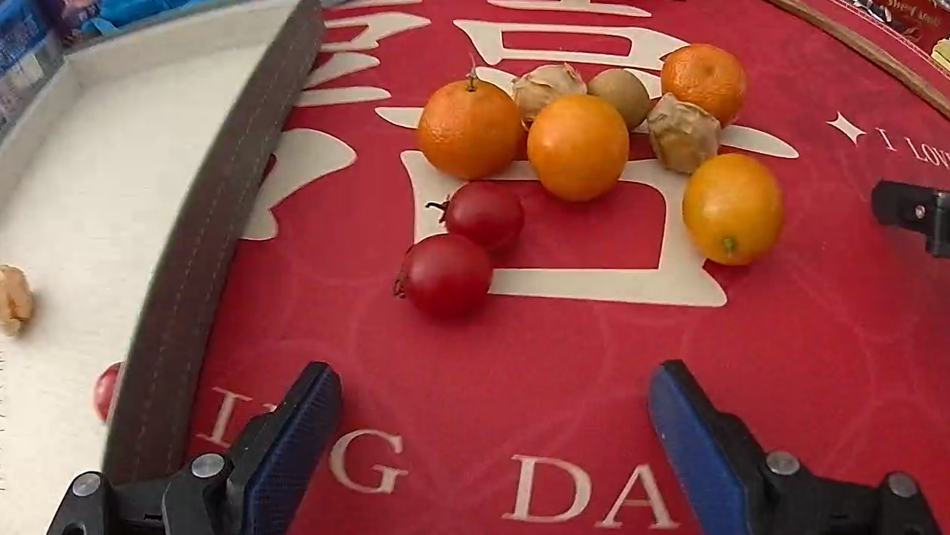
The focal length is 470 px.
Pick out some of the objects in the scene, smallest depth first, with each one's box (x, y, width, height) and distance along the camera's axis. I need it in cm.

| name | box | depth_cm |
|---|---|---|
| orange fruit | [682, 154, 102, 111] | 12.1 |
| red cherry tomato | [394, 233, 99, 85] | 12.3 |
| red cherry tomato | [428, 181, 97, 73] | 13.5 |
| orange fruit | [527, 94, 102, 109] | 13.9 |
| orange fruit | [417, 75, 106, 105] | 14.6 |
| orange fruit | [661, 44, 86, 83] | 16.1 |
| brown round fruit | [587, 68, 65, 63] | 16.4 |

